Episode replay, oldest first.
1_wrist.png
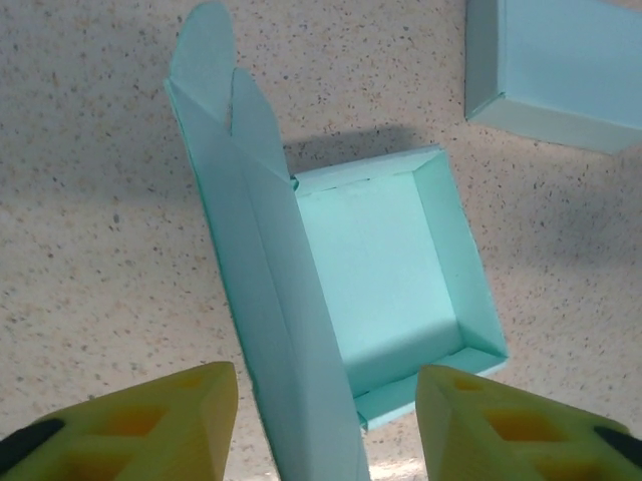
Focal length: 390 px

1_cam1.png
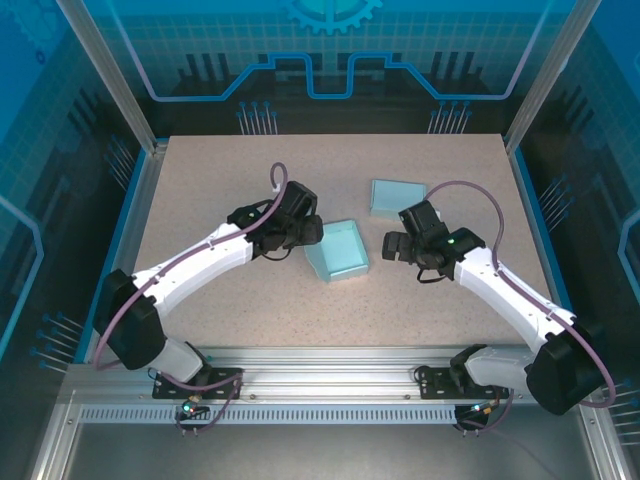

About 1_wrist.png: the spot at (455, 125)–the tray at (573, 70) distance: 9 cm.
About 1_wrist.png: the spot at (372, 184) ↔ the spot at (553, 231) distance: 16 cm.
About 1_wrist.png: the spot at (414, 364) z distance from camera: 27 cm.
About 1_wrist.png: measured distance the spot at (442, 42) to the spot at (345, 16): 8 cm.
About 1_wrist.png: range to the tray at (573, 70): 29 cm.
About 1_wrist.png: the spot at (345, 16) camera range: 29 cm.
